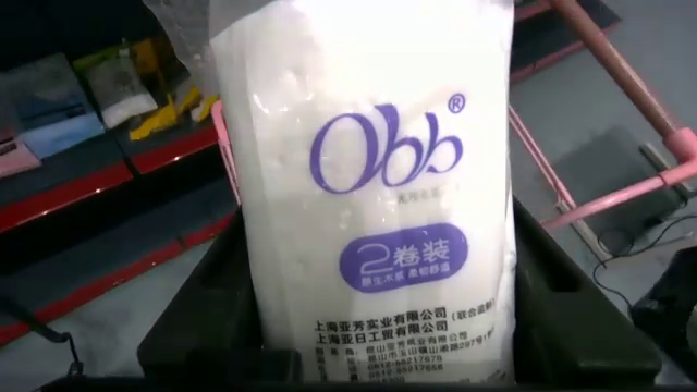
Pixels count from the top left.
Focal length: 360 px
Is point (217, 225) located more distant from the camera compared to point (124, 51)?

yes

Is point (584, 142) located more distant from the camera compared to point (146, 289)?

yes

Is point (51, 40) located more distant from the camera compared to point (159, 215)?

no

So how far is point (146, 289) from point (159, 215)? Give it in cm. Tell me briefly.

The real-world distance between point (146, 289) and point (159, 215) is approximately 23.1 cm.

